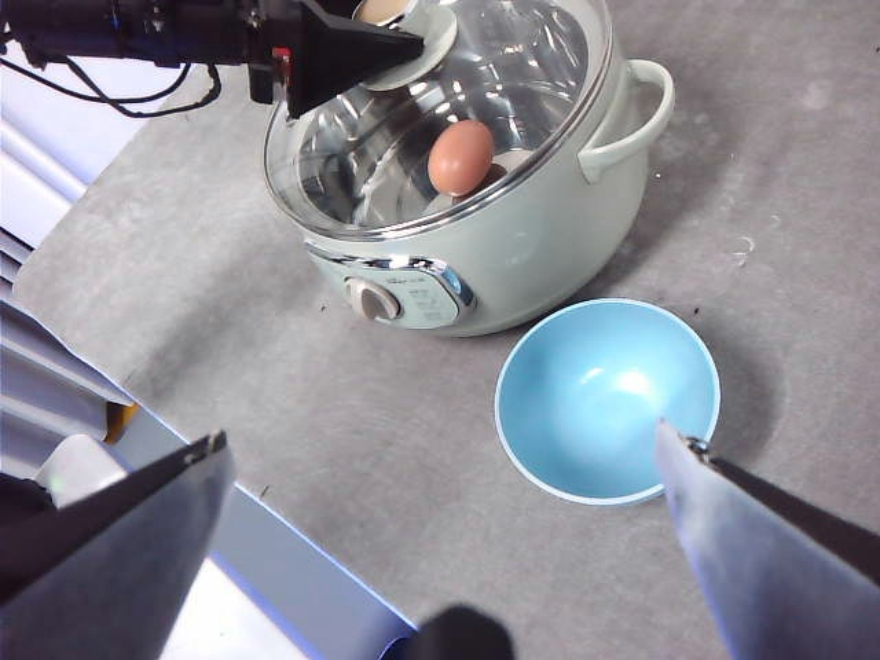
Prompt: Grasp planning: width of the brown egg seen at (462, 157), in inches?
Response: 1.7 inches

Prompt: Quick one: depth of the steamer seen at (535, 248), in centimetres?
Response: 35.8 centimetres

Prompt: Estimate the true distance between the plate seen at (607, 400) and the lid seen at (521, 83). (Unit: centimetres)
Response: 23.2 centimetres

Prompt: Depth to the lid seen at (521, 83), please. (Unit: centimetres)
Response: 44.2 centimetres

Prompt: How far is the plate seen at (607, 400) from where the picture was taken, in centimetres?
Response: 37.8 centimetres

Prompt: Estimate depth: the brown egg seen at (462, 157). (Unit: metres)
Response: 0.429 metres

